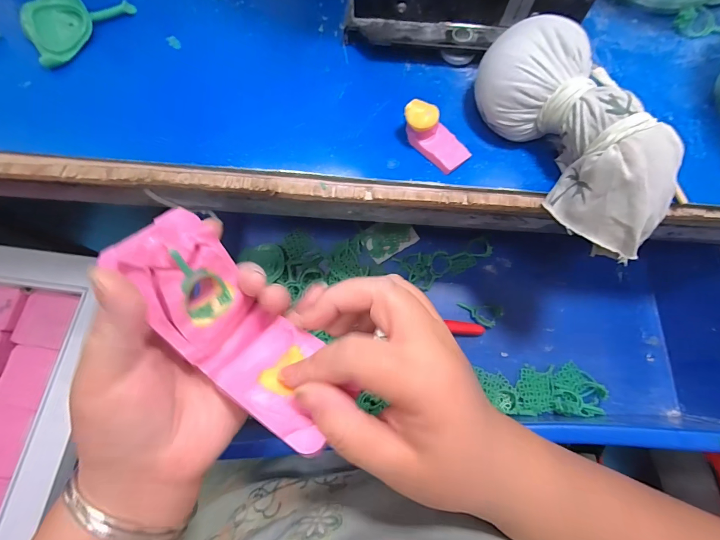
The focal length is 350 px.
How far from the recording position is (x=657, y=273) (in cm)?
32.1

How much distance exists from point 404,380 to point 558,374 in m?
0.24

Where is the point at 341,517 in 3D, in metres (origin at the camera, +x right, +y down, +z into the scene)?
(-0.011, 0.150, 0.210)

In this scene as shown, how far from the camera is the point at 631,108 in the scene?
0.18m

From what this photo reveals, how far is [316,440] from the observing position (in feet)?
0.48

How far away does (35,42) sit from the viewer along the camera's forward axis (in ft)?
0.79

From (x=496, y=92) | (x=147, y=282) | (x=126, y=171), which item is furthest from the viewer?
(x=126, y=171)

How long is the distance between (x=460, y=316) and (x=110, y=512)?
0.28 meters

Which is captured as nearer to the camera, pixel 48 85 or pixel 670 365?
pixel 48 85

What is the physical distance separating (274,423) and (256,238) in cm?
21.8

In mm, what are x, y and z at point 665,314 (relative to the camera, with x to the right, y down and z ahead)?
(277, 40, 314)

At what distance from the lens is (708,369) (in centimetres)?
27.7

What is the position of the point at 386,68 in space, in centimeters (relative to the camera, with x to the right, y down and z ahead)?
(1.9, -14.1, 24.3)

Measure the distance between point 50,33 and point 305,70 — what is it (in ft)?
0.58

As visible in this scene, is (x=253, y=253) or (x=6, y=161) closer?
(x=6, y=161)

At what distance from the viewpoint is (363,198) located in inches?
8.68

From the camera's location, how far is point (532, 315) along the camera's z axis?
1.076 feet

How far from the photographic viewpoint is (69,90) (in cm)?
24.1

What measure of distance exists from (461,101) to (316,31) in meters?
0.12

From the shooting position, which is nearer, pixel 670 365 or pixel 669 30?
pixel 669 30

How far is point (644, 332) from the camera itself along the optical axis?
1.048 feet

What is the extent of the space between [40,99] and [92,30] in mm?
61

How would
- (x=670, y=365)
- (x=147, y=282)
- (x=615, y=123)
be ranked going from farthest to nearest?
(x=670, y=365) → (x=615, y=123) → (x=147, y=282)
